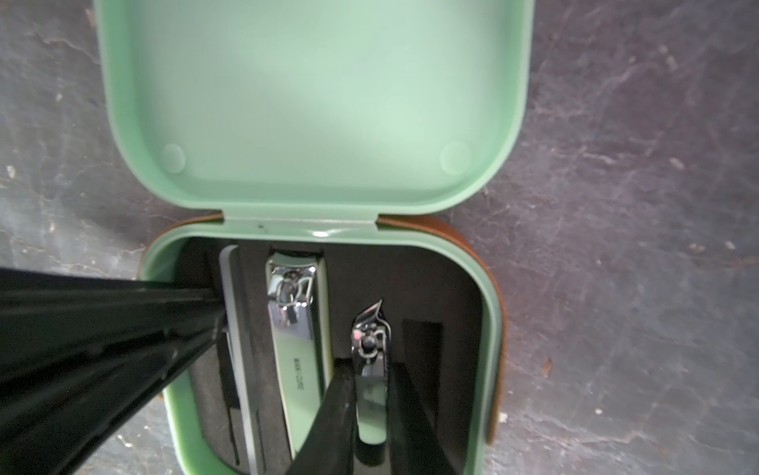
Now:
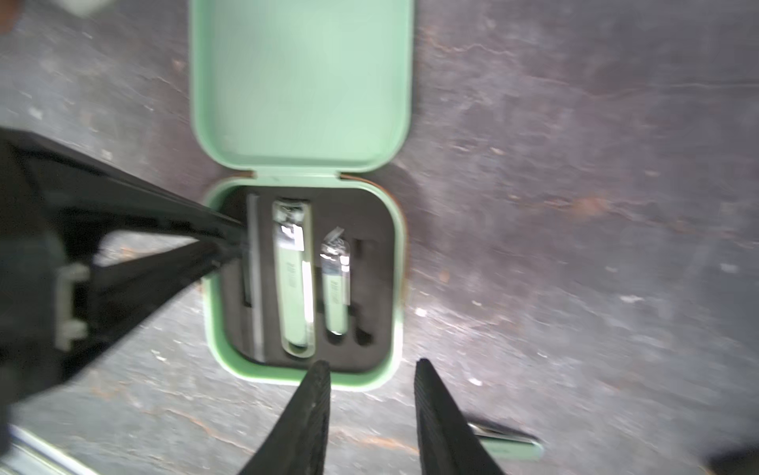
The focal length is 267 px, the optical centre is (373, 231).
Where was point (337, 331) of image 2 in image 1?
[371, 441]
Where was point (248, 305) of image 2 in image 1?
[234, 406]
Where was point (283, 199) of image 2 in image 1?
[279, 253]
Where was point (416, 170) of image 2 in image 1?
[511, 197]
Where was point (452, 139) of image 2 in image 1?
[587, 143]
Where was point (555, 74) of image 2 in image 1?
out of view
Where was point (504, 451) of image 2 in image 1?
out of view
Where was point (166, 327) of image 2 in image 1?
hidden
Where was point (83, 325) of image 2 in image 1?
out of view
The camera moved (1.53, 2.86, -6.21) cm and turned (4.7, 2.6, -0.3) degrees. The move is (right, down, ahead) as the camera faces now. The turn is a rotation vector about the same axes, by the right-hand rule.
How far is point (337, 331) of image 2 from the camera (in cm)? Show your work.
Match in image 1: (371, 441)
Lens distortion: small, but non-square pixels can throw off triangulation
Estimated depth ≈ 15.8 cm
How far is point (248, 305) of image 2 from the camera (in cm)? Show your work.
Match in image 1: (234, 406)
Lens distortion: small, but non-square pixels can throw off triangulation
Estimated depth ≈ 15.7 cm
